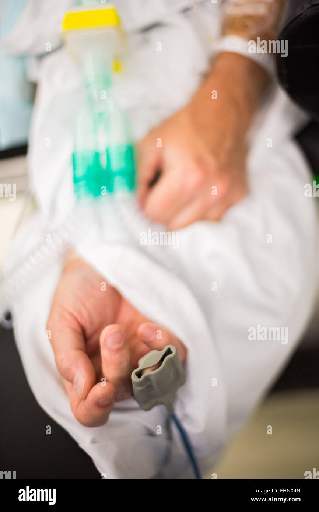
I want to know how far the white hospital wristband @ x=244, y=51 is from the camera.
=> Roughly 52.1 cm.
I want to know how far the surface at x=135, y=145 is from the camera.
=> Roughly 48.8 cm.
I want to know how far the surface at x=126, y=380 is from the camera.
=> Roughly 41.5 cm.
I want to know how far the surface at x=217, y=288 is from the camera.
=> Roughly 46.2 cm.
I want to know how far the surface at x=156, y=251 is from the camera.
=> Roughly 46.3 cm.
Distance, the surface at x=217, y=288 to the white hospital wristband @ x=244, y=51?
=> 25.7 cm or so.
